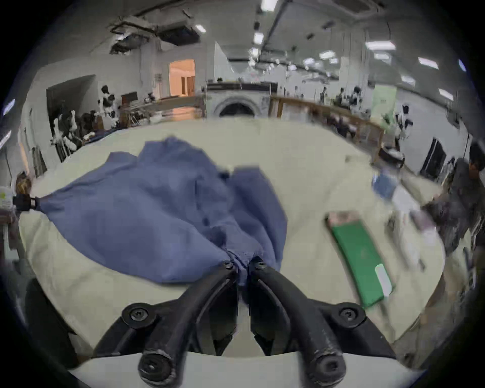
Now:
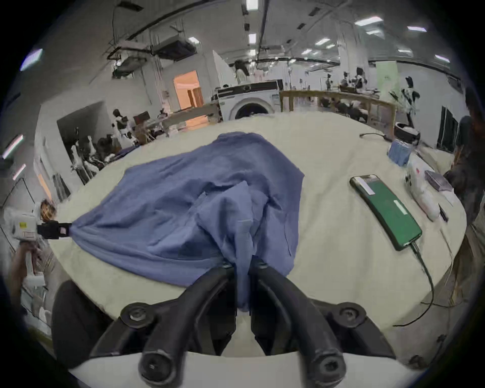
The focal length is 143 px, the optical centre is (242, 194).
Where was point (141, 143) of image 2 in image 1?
[123, 124]
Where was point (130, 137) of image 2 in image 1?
[113, 117]
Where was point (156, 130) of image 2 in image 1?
[141, 114]
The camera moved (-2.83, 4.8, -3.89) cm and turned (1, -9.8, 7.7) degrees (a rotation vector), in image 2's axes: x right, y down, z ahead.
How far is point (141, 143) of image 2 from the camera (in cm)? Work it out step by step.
In image 1: (123, 124)
Lens distortion: too large to triangulate
Depth ≈ 314.5 cm
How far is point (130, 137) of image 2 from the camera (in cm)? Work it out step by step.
In image 1: (113, 117)
Lens distortion: too large to triangulate
Depth ≈ 288.1 cm
